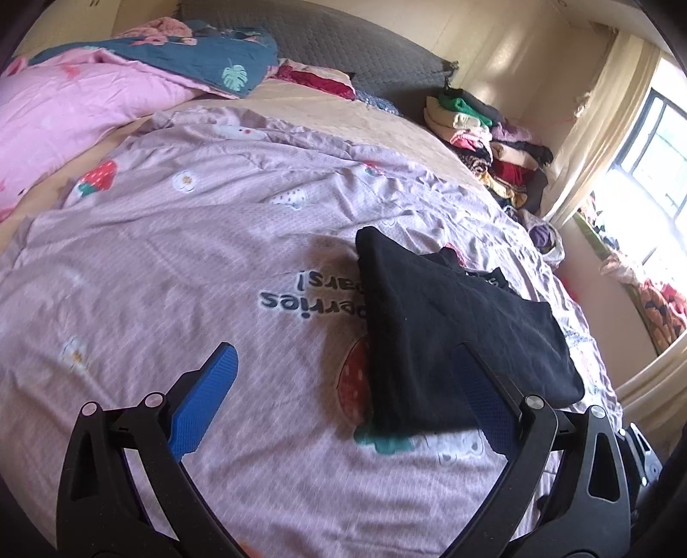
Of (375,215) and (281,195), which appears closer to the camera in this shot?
(281,195)

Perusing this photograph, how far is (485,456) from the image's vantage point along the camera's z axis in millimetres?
188

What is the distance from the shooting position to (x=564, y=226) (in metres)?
1.47

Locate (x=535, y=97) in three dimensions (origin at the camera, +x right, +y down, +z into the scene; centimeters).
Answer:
(194.2, -178.1, 167.9)

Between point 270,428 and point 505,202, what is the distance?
2.00m

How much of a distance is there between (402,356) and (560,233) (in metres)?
2.10

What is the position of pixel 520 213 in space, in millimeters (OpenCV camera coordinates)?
(1239, -421, 1512)

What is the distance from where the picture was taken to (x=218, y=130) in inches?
14.61

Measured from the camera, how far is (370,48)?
134.0 centimetres

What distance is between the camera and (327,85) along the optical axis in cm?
125.2

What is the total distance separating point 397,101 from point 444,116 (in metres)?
0.38

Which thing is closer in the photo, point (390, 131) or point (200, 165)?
point (200, 165)

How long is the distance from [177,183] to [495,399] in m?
0.35

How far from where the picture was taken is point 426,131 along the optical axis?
1.42 m

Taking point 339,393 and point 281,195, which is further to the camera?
point 281,195

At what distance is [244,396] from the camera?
0.17 m

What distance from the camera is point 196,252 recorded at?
222 millimetres
